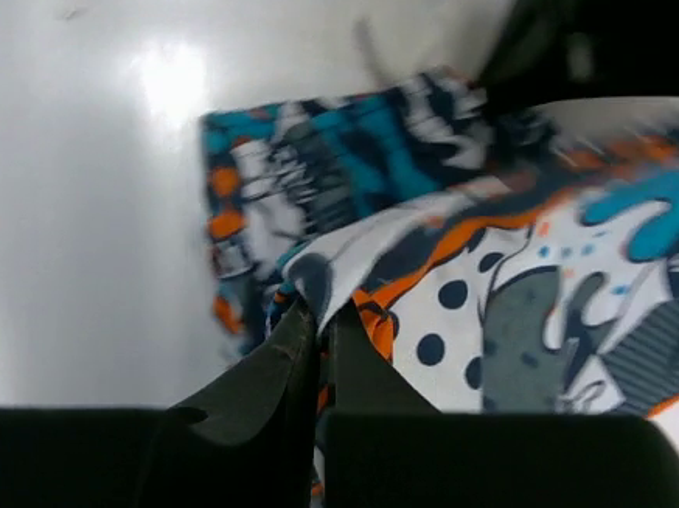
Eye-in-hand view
- Camera distance of the surface at 257,177? Answer in a sentence.
- The distance between the lens and the surface at 257,177 is 28.2 cm.
- Camera distance of the surface at 83,362? Answer in a sentence.
- The distance between the lens and the surface at 83,362 is 28.5 cm.
- Camera distance of the surface at 27,41? Answer in a sentence.
- The distance between the lens and the surface at 27,41 is 24.9 cm.
- Camera distance of the surface at 3,167? Answer in a sentence.
- The distance between the lens and the surface at 3,167 is 25.7 cm.
- Camera distance of the surface at 50,56? Answer in a sentence.
- The distance between the lens and the surface at 50,56 is 25.3 cm.
